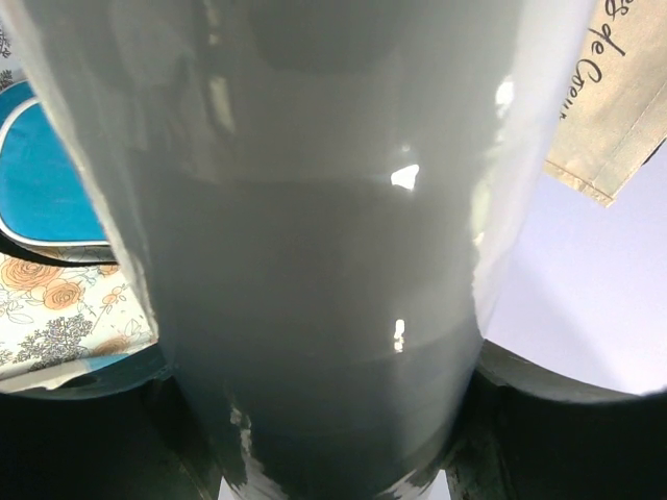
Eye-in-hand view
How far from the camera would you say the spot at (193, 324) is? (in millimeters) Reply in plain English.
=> The spot at (193, 324) is at a depth of 64mm.
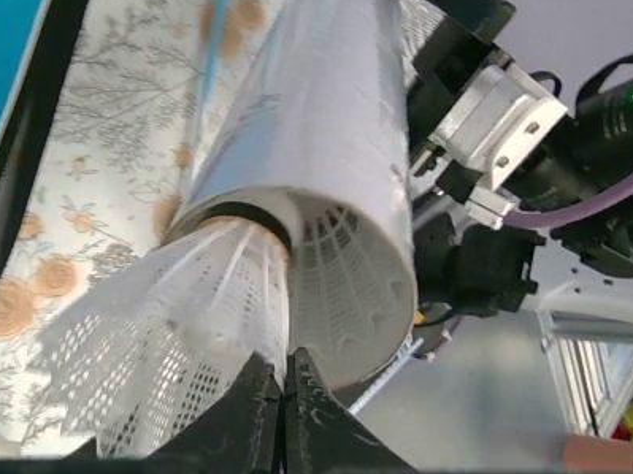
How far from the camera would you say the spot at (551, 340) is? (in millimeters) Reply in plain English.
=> The spot at (551, 340) is at a depth of 954mm.
